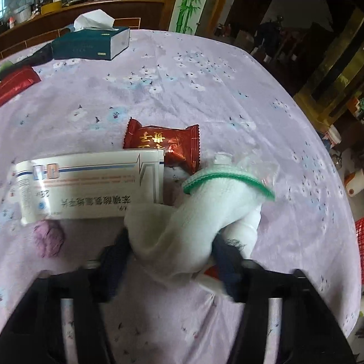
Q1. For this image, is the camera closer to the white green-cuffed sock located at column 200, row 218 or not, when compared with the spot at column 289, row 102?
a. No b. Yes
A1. b.

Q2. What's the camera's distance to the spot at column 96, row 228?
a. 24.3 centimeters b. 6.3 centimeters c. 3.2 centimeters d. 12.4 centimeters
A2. d.

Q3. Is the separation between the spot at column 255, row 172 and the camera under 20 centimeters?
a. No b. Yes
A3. b.

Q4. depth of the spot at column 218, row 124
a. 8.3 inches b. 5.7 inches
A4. a.

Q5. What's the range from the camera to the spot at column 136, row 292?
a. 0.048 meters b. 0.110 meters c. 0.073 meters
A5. b.

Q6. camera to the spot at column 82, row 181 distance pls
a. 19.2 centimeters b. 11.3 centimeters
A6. b.

